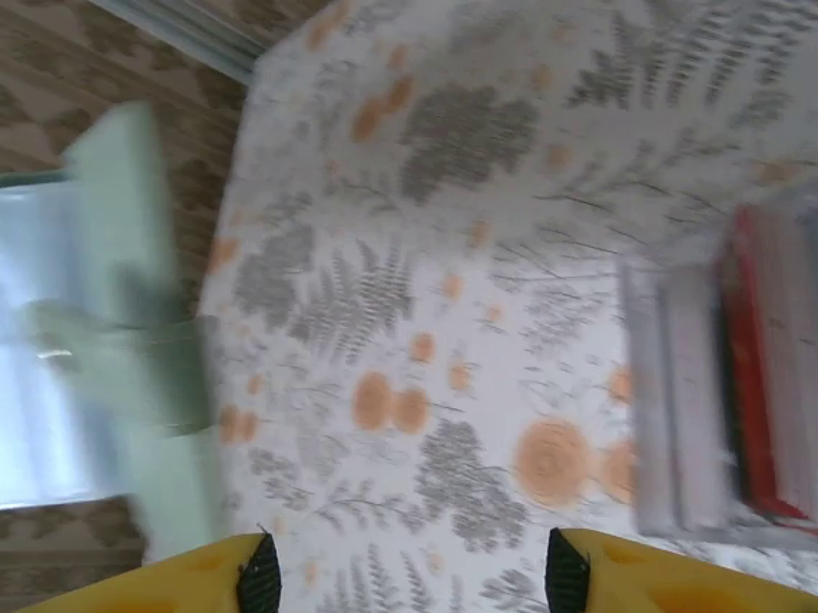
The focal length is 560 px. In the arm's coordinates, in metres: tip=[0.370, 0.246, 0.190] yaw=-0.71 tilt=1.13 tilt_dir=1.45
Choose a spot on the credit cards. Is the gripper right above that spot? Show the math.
Credit cards: at (761, 387)
Going straight down, the gripper lands at: (779, 562)
Error right in the picture ≈ 0.026 m, after correcting for the viewing angle (in raw pixels, the point is left of the landing spot)
Error up in the picture ≈ 0.045 m
Picture right, in the arm's axes = (cos(yaw), sin(yaw)) = (cos(-0.71), sin(-0.71)) = (0.758, -0.652)
Picture up, in the arm's axes = (-sin(yaw), cos(yaw)) = (0.652, 0.758)
Move = error right × picture right + error up × picture up = 0.026 × (0.758, -0.652) + 0.045 × (0.652, 0.758) = (0.049, 0.017) m
Target = tip + move = (0.370, 0.246) + (0.049, 0.017) = (0.419, 0.263) m
Length of the move = √(0.049² + 0.017²) = 0.052 m
Lined up (within 0.02 m)? 0.052 ≥ 0.02, so no
